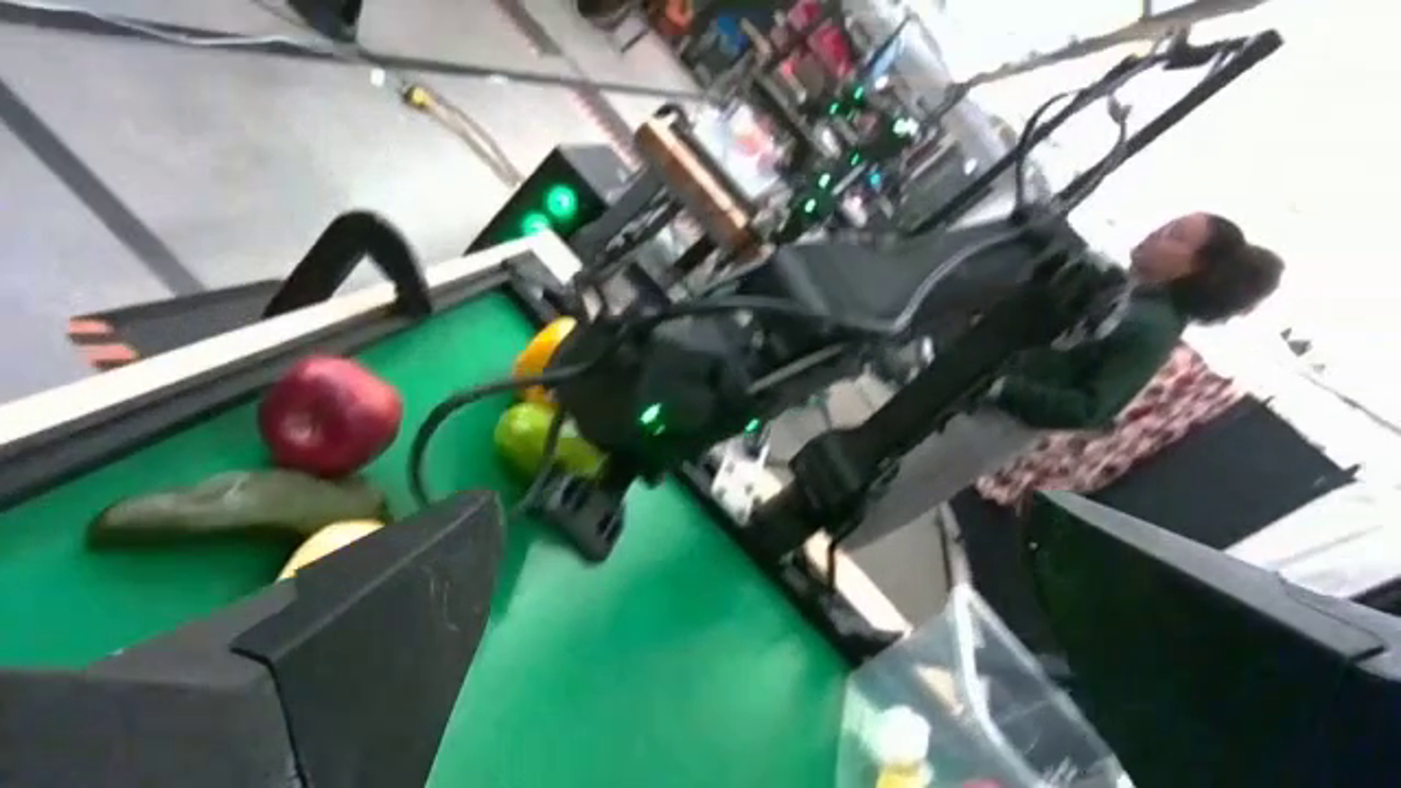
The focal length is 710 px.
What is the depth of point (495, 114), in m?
3.179
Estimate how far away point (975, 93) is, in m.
4.806
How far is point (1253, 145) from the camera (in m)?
4.042
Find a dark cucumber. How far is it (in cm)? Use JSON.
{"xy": [230, 508], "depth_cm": 33.1}
